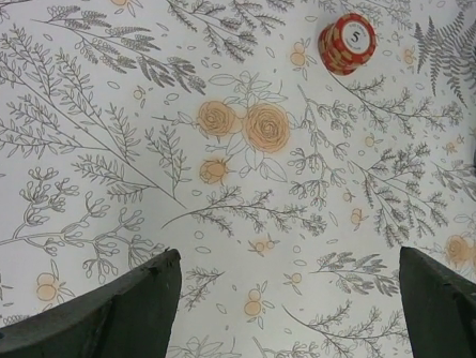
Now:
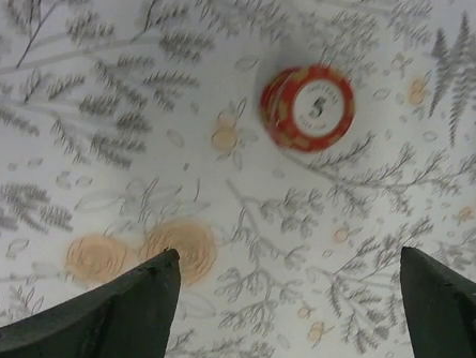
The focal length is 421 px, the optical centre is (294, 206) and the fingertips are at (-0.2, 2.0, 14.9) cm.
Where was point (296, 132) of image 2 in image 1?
[344, 47]
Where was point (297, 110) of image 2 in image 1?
[344, 35]
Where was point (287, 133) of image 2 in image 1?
[339, 48]
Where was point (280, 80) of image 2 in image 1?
[331, 25]
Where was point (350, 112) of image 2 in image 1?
[373, 42]
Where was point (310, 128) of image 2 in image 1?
[352, 47]
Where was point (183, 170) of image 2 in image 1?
[273, 72]
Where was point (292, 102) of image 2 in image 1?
[341, 29]
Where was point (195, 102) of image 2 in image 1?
[282, 33]
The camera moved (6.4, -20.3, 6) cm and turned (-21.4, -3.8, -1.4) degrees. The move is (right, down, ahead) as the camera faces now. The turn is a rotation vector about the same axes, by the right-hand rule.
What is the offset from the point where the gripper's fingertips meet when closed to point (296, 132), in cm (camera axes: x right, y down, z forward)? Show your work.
Same point in image 1: (344, 47)
Lens distortion: small
Corrected for the turn = (344, 47) rotated by (21.4, 3.8, 1.4) degrees = (397, -176)
Parallax in y = -176 - 132 = -308 px
Pixels from centre = -176 - 206 = -382 px
Depth = (focal length * move down - pixels from centre * move ahead) / parallax = (421 * (-20.3) - (-382) * 6) / (-308) = (-8546.3 - (-2292)) / (-308) = -6254.3 / (-308) = 20.3 cm
Right of the camera = (x - centre x) * depth / focal length = (296 - 294) * 20.3 / 421 = 0.1 cm
Down from the camera = (y - centre y) * depth / focal length = (132 - 206) * 20.3 / 421 = -3.6 cm
From the fingertips = (right, down, depth) - fingertips = (0.1, -3.6, 20.3) - (-0.2, 2.0, 14.9) = (0.3, -5.6, 5.4) cm
Between the fingers? no
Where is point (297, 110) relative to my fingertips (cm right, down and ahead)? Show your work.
Same point in image 1: (344, 35)
Lens distortion: small
Corrected for the turn = (344, 35) rotated by (21.4, 3.8, 1.4) degrees = (399, -196)
Parallax in y = -196 - 110 = -306 px
Pixels from centre = -196 - 206 = -402 px
Depth = (focal length * move down - pixels from centre * move ahead) / parallax = (421 * (-20.3) - (-402) * 6) / (-306) = (-8546.3 - (-2412)) / (-306) = -6134.3 / (-306) = 20.0 cm
Right of the camera = (x - centre x) * depth / focal length = (297 - 294) * 20.0 / 421 = 0.1 cm
Down from the camera = (y - centre y) * depth / focal length = (110 - 206) * 20.0 / 421 = -4.6 cm
From the fingertips = (right, down, depth) - fingertips = (0.1, -4.6, 20.0) - (-0.2, 2.0, 14.9) = (0.3, -6.6, 5.1) cm
Between the fingers? no
